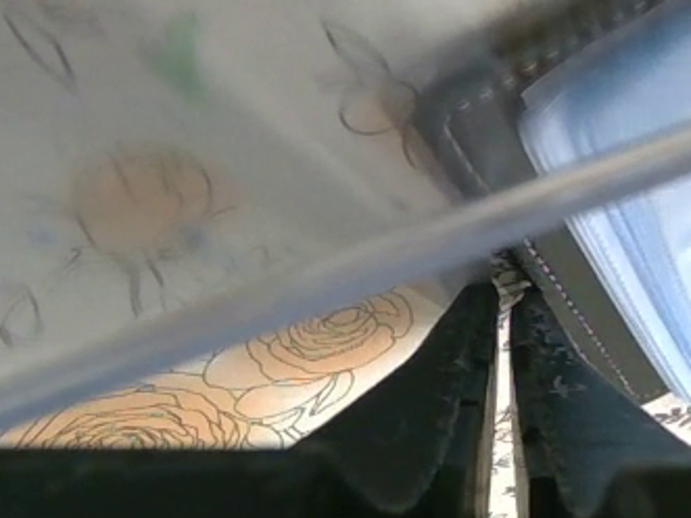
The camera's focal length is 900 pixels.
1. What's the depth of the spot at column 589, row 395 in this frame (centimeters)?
9.3 centimetres
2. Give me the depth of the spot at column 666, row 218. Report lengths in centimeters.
13.0 centimetres
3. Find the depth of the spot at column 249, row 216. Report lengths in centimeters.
12.4 centimetres
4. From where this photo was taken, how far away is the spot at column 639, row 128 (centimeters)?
11.5 centimetres
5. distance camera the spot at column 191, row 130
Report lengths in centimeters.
11.0 centimetres
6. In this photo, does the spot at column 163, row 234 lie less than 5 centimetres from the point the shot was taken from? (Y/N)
N
